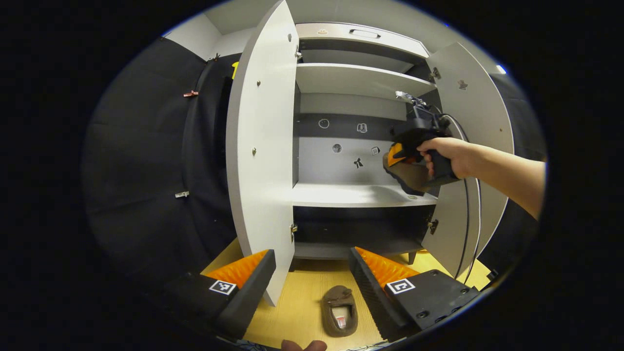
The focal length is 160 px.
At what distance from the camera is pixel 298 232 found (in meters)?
0.552

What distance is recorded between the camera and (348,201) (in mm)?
407

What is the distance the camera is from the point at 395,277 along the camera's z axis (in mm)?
75

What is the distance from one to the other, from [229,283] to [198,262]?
1254 mm

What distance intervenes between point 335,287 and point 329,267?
12.1 cm

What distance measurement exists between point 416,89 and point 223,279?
72.0 cm

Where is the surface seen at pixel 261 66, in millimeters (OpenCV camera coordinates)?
(-66, -165, 144)

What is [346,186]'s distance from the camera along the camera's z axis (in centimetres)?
56.4

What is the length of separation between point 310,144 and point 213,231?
38.91 inches

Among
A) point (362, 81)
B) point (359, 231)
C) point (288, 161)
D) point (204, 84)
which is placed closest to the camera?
point (288, 161)

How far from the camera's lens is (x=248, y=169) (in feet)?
0.530

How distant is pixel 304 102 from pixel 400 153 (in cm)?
50.8

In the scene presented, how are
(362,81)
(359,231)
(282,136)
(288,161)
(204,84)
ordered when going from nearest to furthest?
(282,136) → (288,161) → (362,81) → (359,231) → (204,84)

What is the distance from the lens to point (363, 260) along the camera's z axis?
109 mm

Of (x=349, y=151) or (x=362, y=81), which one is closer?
(x=362, y=81)

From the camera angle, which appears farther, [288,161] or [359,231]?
[359,231]

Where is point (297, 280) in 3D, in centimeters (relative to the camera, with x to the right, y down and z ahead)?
(-5.0, 39.4, 42.1)

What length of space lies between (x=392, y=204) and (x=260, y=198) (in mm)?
351

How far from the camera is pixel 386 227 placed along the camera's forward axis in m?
0.562

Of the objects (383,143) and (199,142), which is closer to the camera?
(383,143)

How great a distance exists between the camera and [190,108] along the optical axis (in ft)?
2.289

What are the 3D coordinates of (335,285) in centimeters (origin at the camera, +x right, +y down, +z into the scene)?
(7.7, 39.8, 38.6)

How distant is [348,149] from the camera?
2.115 ft
